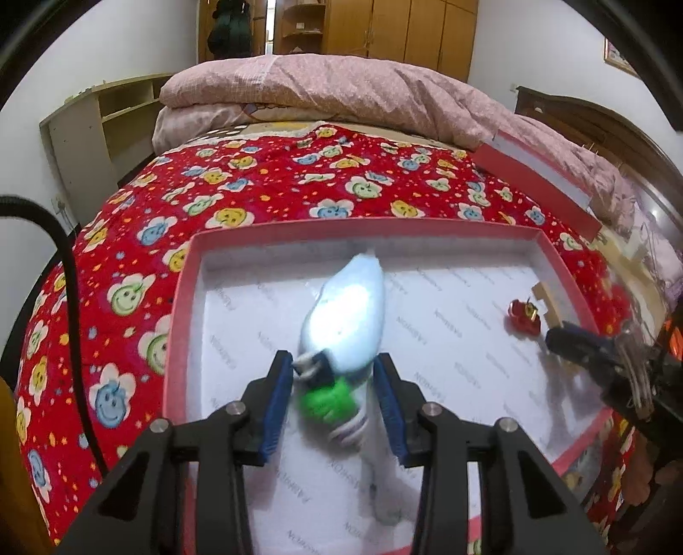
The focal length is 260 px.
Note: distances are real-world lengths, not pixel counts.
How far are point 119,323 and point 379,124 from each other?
2.243 ft

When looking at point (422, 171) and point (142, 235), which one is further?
point (422, 171)

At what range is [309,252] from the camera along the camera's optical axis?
0.158 m

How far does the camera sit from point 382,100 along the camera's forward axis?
52.5 centimetres

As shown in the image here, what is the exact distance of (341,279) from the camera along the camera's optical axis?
0.146m

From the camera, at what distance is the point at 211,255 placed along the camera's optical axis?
0.467 feet

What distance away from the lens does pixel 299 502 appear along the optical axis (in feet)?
0.297

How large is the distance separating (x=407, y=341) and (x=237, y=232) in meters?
0.114

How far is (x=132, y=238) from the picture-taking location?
0.180m

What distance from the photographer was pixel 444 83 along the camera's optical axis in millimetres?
550

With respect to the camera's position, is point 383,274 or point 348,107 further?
point 348,107

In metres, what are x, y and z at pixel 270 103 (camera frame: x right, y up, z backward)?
(-0.150, 0.475, -0.520)

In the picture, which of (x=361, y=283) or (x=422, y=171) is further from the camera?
(x=422, y=171)

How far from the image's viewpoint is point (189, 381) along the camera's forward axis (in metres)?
0.105

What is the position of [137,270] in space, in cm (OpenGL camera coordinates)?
(-14.2, 1.6, -15.5)

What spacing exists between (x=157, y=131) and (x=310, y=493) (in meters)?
0.824

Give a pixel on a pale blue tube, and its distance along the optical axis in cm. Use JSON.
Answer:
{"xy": [345, 316], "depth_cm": 13.0}

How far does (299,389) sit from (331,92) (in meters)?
0.659
